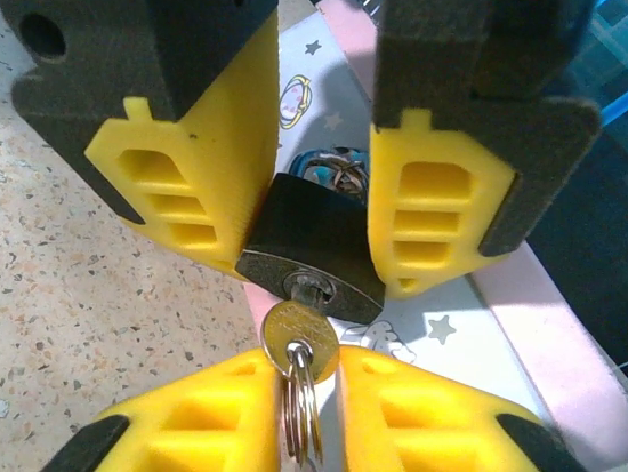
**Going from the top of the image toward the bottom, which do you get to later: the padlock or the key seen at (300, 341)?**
The key

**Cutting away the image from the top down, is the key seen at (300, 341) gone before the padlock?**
No

